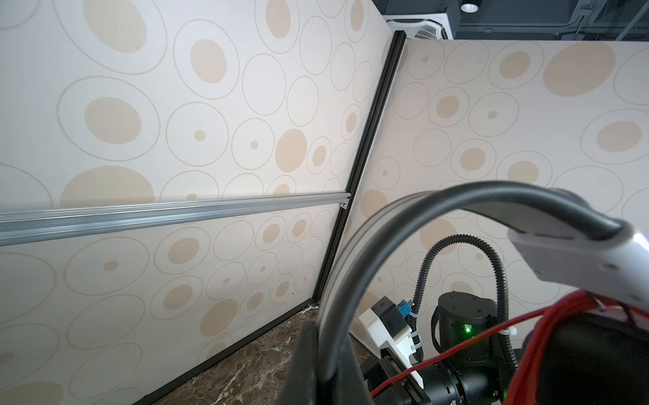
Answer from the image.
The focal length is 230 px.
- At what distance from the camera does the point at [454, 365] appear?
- 27.7 centimeters
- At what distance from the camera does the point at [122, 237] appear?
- 37.3 centimeters
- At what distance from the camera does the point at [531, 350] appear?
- 12.0 centimeters
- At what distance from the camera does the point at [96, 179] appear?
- 32.0 centimeters
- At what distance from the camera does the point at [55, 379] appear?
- 37.8 centimeters
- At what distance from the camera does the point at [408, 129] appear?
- 72.3 centimeters
